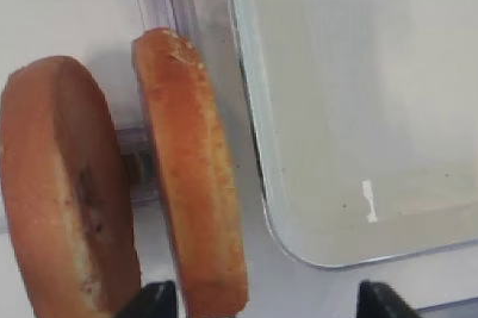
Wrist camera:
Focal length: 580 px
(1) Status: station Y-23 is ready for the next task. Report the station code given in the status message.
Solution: The station code is Y-23.
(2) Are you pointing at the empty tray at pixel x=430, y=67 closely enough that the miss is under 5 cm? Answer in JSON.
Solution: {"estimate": false}
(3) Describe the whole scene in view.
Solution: Two orange-brown, bread-like pieces stand on edge side by side at the left, with clear plastic-looking parts around them. To the right is a pale, shallow tray with rounded corners and nothing in it. Dark gripper tips show at the bottom edge.
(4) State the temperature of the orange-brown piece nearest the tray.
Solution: I can't tell its temperature from a photo.
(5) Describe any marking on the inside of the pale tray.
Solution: There is a small bright white streak, possibly a reflection, near the lower part of the tray.
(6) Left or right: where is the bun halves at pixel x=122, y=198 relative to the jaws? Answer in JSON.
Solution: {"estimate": "left"}
